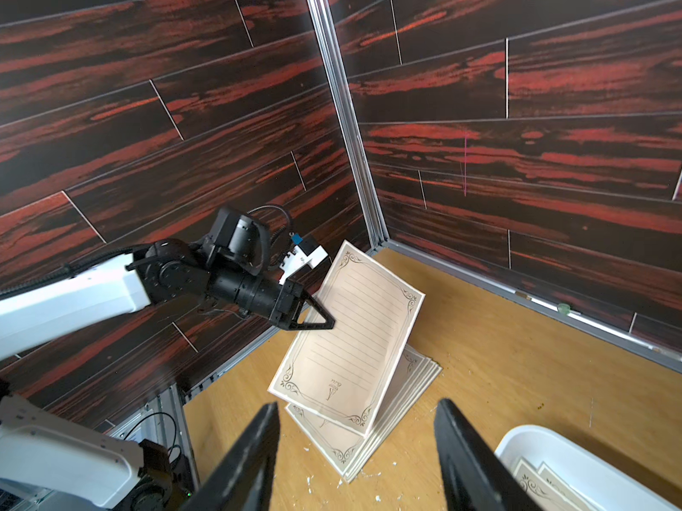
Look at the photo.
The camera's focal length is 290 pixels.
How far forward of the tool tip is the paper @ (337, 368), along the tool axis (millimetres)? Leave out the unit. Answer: 274
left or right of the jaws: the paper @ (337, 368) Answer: left
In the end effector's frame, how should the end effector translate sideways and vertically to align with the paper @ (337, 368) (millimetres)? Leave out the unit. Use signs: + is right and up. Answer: (-22, -274)
